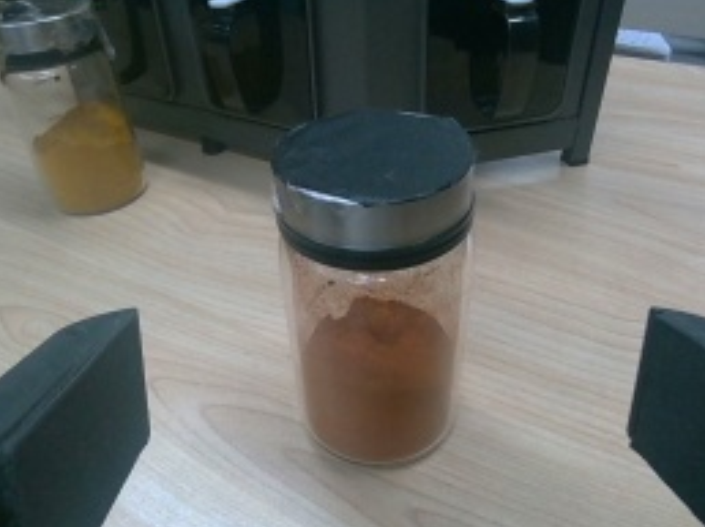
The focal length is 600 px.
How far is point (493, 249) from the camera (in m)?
0.330
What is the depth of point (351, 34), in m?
0.313
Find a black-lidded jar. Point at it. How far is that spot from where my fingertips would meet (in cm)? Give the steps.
Where the fingertips would meet: at (384, 333), depth ≈ 11.2 cm
Black-lidded jar: at (372, 167), depth ≈ 16.6 cm
Forward = object depth - fingertip depth = 16.6 - 11.2 = 5.4 cm
Right of the fingertips ≈ 0.1 cm
Down from the fingertips ≈ -4.3 cm
Distance = √(forward² + right² + down²) = √(5.4² + 0.1² + (-4.3)²) = 6.9 cm
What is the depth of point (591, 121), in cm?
36.7
